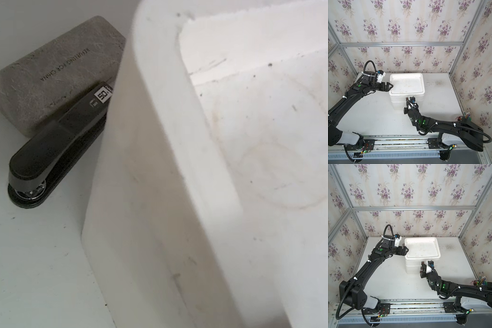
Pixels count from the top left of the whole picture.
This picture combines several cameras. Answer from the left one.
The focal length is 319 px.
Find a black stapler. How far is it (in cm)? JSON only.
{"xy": [58, 145], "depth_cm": 29.9}
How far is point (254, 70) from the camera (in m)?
0.144
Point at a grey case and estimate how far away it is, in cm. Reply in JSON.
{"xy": [53, 74], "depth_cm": 34.2}
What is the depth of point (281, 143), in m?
0.139
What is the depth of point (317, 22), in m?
0.139
